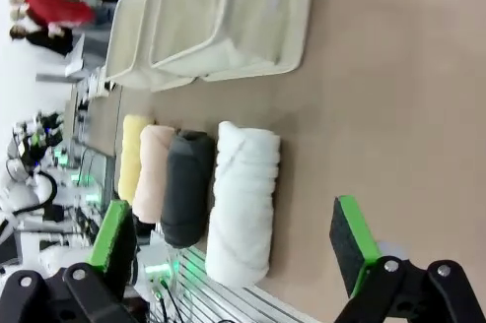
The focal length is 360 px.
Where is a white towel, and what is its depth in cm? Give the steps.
Position in the image: (242, 216)
Edge pixels: (215, 202), (272, 208)
Size in the image = sqrt((272 - 215)^2 + (208 - 202)^2) = 57 px
Physical size: about 7.4 cm
Distance = focal length * physical size / size in the image = 360 * 7.4 / 57 = 46.7 cm
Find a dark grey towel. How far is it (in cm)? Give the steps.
Position in the image: (191, 152)
Edge pixels: (181, 247), (194, 132)
Size in the image = sqrt((194 - 181)^2 + (247 - 132)^2) = 116 px
Physical size: about 20.4 cm
Distance = focal length * physical size / size in the image = 360 * 20.4 / 116 = 63.3 cm
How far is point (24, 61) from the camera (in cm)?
413.2
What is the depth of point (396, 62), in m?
0.346
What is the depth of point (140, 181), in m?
0.752
